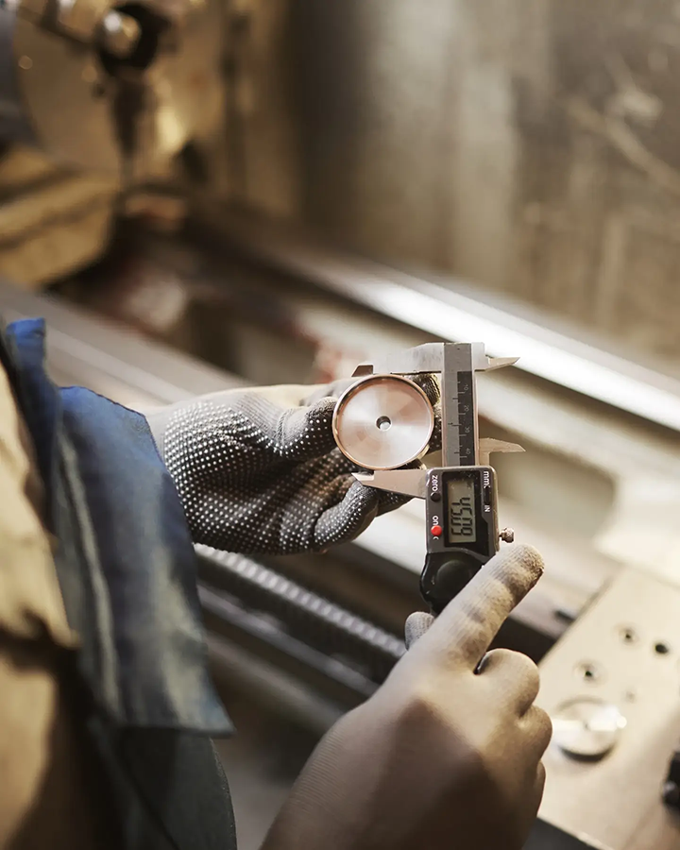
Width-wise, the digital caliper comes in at three inches.
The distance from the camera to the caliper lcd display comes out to twenty-four inches.
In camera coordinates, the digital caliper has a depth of twenty-five inches.
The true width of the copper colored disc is two inches.
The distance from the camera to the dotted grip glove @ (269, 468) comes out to twenty-eight inches.
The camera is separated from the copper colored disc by twenty-five inches.
